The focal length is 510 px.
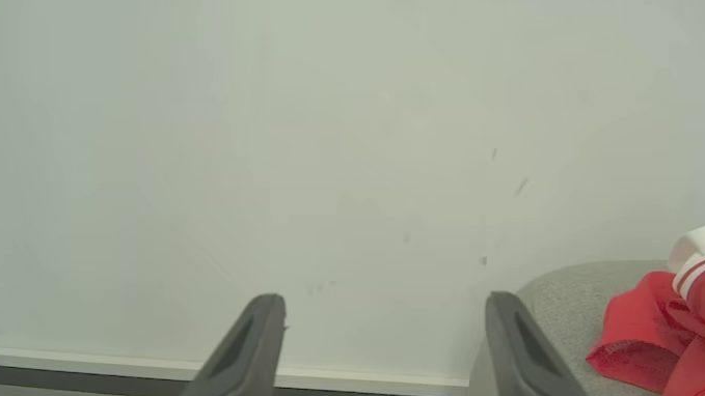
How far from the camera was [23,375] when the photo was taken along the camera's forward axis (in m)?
0.76

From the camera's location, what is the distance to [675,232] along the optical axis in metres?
0.53

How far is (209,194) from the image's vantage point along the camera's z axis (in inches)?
23.96

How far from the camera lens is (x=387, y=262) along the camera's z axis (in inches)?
23.53

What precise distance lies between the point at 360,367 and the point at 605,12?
49.0 cm

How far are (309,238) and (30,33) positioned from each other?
35.5 centimetres

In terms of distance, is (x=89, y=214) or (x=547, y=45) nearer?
(x=547, y=45)

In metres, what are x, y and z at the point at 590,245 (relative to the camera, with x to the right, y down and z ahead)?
(0.266, 0.050, 0.546)

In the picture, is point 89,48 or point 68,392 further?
point 68,392

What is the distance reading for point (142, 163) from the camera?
610mm

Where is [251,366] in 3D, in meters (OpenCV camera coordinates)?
(-0.018, 0.030, 0.087)

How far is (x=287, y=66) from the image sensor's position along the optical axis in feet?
1.80

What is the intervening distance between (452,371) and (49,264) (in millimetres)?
544

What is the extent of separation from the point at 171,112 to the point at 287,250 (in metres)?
0.19

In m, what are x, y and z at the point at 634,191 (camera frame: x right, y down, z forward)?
(0.299, -0.010, 0.521)

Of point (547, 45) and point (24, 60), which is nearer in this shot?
point (547, 45)

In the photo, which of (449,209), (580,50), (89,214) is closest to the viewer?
(580,50)

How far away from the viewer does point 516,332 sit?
0.09m

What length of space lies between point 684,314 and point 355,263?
394 millimetres

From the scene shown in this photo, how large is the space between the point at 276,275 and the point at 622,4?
46.3 cm

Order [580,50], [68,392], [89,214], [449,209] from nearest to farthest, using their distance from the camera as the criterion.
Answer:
[580,50]
[449,209]
[89,214]
[68,392]

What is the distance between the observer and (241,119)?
1.882 ft

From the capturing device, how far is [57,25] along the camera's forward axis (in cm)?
57.6
